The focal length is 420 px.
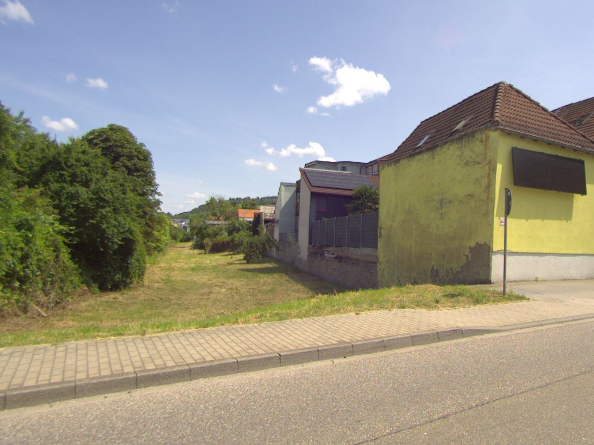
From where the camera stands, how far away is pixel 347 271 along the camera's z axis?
24.5 meters

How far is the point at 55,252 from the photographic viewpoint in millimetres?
15639

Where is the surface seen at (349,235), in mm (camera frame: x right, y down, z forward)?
(3181, 786, 25272)

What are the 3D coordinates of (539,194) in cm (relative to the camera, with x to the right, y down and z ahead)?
(774, -87, 1294)

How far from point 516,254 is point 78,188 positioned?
1906 cm

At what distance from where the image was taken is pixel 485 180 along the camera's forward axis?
1242 cm

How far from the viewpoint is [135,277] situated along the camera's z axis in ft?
86.5

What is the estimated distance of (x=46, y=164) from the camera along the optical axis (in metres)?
21.1

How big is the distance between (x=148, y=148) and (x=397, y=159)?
26.8 meters

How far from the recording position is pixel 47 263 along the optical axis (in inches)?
601

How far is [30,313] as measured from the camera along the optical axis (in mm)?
13437

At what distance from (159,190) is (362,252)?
75.8ft

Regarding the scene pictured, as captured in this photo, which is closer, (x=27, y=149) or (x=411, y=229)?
(x=411, y=229)

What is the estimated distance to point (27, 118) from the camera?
25.5 metres

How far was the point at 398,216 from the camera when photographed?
18041 mm

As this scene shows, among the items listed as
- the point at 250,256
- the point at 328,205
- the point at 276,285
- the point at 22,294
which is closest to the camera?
the point at 22,294

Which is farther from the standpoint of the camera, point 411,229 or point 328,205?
point 328,205

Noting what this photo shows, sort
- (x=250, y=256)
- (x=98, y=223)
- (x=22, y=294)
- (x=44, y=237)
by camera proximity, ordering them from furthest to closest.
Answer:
(x=250, y=256), (x=98, y=223), (x=44, y=237), (x=22, y=294)

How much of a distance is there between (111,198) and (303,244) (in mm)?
18251

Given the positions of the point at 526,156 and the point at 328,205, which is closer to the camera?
the point at 526,156

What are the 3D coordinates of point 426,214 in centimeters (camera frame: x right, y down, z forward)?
(490, -31, 1565)

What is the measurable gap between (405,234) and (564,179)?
240 inches

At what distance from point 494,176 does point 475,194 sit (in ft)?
2.86
